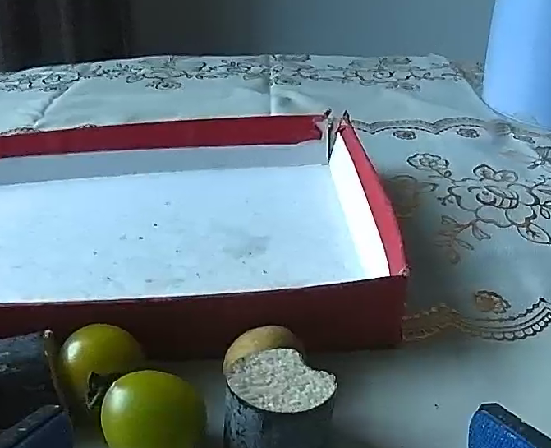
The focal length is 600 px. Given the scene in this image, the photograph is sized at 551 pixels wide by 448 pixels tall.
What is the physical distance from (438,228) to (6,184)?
27.5 centimetres

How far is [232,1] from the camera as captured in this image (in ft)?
4.10

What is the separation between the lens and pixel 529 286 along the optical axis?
28.9cm

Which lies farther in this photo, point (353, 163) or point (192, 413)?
point (353, 163)

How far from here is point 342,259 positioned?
0.997 ft

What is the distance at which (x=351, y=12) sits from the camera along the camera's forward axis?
46.59 inches

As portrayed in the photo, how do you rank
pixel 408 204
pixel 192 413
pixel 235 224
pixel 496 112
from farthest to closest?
pixel 496 112
pixel 408 204
pixel 235 224
pixel 192 413

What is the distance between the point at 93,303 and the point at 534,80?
17.29 inches

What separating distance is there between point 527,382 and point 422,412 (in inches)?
1.94

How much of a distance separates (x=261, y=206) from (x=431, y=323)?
13.0 centimetres

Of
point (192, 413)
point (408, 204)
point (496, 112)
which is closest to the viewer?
point (192, 413)

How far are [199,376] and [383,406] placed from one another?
0.07 meters

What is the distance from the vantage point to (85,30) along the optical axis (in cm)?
130.3

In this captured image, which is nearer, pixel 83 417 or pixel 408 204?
pixel 83 417

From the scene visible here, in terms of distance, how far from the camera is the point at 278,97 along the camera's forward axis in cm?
54.9

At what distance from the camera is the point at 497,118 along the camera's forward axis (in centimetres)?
51.7

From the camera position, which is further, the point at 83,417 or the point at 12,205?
the point at 12,205

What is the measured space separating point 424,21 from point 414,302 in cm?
99.5

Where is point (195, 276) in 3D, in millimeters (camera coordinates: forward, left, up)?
(294, 38, -25)

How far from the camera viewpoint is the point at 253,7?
124.5 cm

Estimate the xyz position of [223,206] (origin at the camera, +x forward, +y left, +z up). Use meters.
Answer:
(0.356, 0.030, 0.010)

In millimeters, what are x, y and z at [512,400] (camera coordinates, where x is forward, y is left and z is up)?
(220, -92, -67)

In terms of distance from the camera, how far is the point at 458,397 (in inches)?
8.74
